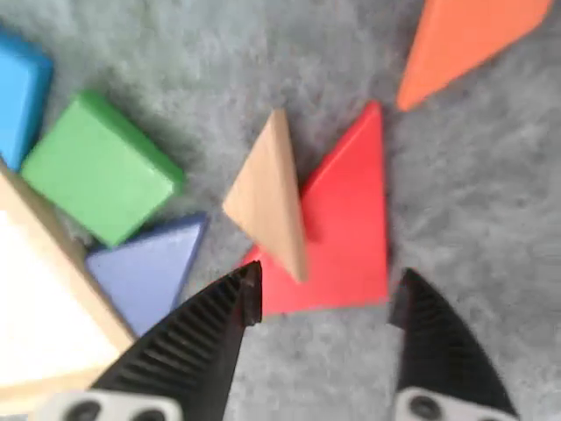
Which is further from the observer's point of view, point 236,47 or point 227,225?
point 227,225

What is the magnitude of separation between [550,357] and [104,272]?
7.09 inches

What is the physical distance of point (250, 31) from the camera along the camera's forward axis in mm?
103

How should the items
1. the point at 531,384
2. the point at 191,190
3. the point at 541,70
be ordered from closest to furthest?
1. the point at 541,70
2. the point at 191,190
3. the point at 531,384

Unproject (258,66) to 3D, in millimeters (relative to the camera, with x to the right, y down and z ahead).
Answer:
(-5, -38, 107)

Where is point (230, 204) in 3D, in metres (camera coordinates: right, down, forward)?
(-0.015, 0.000, 0.129)

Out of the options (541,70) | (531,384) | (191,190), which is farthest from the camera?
(531,384)

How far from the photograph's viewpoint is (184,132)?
0.119 metres

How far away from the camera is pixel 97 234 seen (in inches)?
5.15

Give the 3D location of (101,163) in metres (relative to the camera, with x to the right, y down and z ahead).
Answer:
(-0.052, -0.013, 0.118)

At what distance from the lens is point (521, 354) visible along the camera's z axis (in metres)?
0.164

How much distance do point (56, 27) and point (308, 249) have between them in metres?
0.096

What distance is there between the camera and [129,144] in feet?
0.372

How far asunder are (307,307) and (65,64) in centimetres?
11.0

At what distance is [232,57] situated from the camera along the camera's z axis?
0.106 metres

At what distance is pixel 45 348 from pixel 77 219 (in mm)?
75

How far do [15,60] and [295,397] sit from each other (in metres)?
0.172

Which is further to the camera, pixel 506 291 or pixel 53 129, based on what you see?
pixel 506 291

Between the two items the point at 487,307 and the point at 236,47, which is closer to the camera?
the point at 236,47

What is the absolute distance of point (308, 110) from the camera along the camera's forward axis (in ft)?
0.372

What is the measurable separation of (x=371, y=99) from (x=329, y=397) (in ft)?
0.466

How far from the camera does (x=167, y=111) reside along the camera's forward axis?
11.5 centimetres

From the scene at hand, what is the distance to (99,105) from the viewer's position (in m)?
0.111
